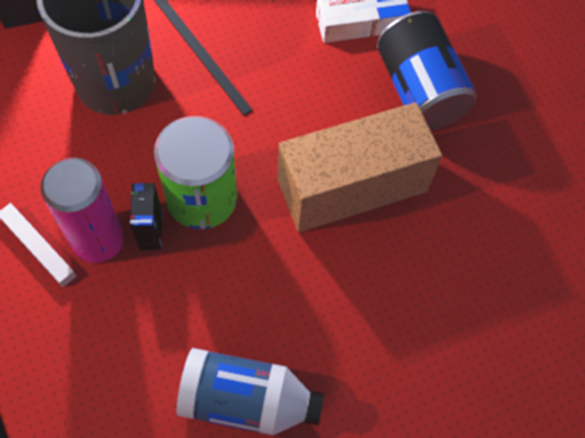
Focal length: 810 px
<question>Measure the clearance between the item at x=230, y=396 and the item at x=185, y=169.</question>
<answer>Approximately 13.4cm.</answer>
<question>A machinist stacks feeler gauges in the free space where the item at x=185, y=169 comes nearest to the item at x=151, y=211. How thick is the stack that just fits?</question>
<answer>Approximately 0.6cm.</answer>
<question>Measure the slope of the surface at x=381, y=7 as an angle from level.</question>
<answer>Approximately 0°.</answer>
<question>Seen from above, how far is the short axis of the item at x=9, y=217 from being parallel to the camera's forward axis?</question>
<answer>Approximately 46°.</answer>
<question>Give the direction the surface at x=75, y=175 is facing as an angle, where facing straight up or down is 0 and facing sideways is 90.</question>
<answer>Approximately 0°.</answer>
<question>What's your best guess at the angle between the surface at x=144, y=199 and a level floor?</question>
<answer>Approximately 0°.</answer>
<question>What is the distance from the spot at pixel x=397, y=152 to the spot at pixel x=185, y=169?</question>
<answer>Approximately 20.6cm.</answer>
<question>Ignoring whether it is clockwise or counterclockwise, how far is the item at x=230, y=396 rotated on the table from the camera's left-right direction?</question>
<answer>Approximately 11°.</answer>
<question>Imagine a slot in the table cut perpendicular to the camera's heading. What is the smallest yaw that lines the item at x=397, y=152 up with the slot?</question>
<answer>Approximately 20°.</answer>
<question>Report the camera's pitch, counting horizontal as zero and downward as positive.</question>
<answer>Approximately 66°.</answer>
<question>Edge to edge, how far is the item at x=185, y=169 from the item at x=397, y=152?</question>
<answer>Approximately 4.6cm.</answer>
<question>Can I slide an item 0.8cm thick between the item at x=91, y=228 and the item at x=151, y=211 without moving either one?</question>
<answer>Yes.</answer>
